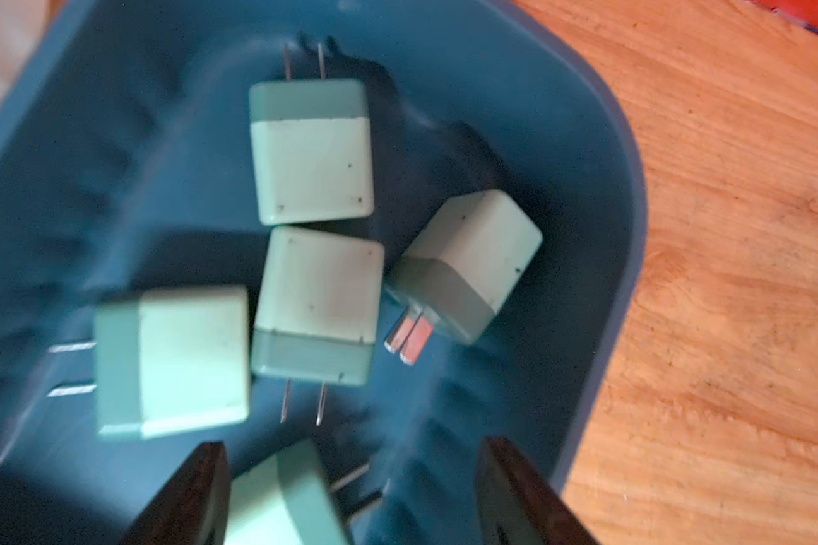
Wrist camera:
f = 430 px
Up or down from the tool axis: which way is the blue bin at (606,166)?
Up
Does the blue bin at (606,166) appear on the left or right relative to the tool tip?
Right
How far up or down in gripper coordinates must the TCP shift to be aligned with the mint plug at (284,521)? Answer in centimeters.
5.2 cm down
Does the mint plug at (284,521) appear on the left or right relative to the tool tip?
Left
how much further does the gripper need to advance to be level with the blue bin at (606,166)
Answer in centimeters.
6.4 cm
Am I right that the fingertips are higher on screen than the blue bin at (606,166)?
No
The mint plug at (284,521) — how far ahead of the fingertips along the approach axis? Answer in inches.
0.7 in
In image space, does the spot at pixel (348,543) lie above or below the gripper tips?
Below
